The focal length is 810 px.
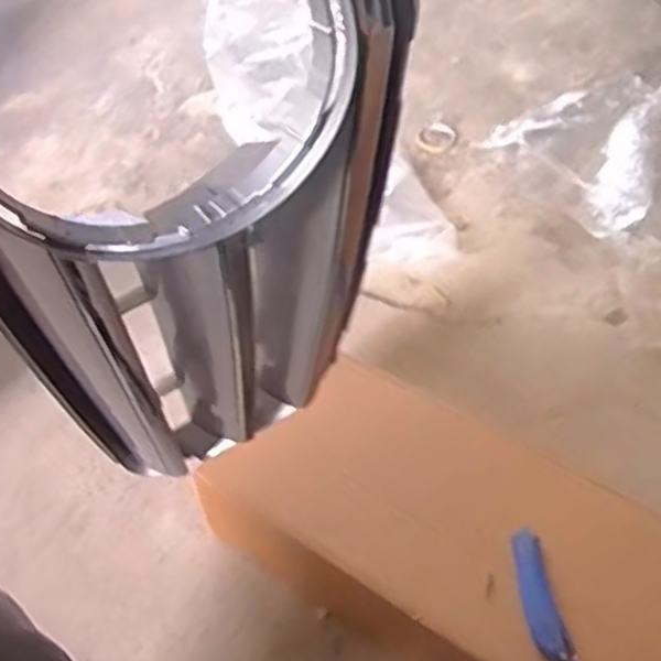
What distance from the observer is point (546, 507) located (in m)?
0.94

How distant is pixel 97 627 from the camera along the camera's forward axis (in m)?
1.07

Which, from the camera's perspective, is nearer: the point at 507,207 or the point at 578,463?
the point at 578,463

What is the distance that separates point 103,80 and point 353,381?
1321 mm

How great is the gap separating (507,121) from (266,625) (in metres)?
1.18

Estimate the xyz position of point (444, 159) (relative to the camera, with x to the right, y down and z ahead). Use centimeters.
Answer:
(24.5, -36.8, 172.6)

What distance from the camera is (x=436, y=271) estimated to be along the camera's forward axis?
1.47 m

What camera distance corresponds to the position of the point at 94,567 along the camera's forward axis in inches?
44.53

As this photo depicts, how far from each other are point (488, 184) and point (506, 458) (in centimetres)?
80.3

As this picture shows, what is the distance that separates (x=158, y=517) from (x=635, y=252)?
0.90 meters

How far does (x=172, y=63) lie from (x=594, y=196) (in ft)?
3.71

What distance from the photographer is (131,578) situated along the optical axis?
1.11 metres

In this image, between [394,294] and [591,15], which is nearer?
[394,294]

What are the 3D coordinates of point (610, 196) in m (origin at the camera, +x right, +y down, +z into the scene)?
(0.519, -0.248, 1.483)

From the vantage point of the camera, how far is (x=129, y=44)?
212.7cm

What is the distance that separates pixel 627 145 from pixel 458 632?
1185 millimetres

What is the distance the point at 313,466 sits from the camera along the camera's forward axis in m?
0.99

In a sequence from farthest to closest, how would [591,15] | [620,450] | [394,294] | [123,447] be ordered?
[591,15]
[394,294]
[620,450]
[123,447]

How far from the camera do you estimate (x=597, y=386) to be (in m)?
1.24

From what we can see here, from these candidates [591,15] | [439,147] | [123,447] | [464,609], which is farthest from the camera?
[591,15]

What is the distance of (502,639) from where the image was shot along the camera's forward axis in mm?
829

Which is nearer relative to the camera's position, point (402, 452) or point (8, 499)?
point (402, 452)

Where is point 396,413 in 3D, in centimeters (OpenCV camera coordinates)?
(8.6, 10.9, 105.7)
